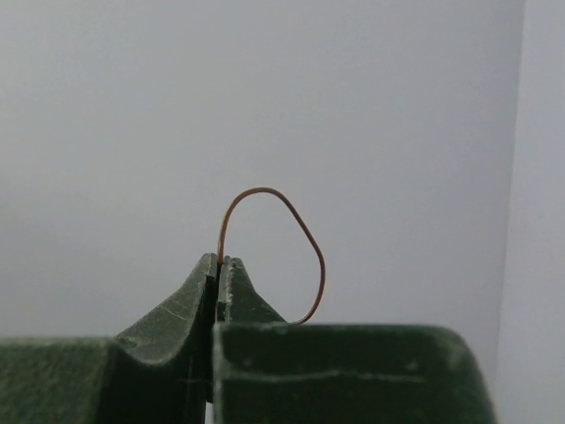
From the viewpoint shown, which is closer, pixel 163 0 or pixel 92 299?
pixel 163 0

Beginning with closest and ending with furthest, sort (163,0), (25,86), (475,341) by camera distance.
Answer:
(163,0), (25,86), (475,341)

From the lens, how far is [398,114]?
2.081ft

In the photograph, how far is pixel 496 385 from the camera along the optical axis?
0.765 metres

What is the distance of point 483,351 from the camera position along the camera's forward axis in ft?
2.472

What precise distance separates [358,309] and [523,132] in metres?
0.362

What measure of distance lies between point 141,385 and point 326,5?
2.055 feet

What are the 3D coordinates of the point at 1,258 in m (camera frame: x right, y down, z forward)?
(-0.519, 0.086, 0.734)

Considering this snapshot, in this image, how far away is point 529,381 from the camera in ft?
2.140

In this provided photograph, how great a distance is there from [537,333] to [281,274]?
0.374 meters

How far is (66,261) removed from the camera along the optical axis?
2.398ft

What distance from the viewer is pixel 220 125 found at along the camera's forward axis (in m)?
0.647

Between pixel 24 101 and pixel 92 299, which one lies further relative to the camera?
pixel 92 299

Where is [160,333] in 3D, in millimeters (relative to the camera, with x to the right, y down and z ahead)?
(-23, 23, 78)

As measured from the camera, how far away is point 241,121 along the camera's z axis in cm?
64.4

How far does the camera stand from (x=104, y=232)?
0.710 metres

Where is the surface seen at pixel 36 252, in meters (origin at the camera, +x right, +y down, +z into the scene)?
(-0.445, 0.074, 0.727)

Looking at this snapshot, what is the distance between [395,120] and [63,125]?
1.695 feet

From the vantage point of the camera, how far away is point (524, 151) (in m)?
0.621

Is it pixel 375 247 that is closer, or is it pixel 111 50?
pixel 111 50

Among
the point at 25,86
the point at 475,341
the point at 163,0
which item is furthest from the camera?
the point at 475,341

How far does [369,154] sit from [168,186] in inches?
12.59

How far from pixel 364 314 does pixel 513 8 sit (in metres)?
0.494
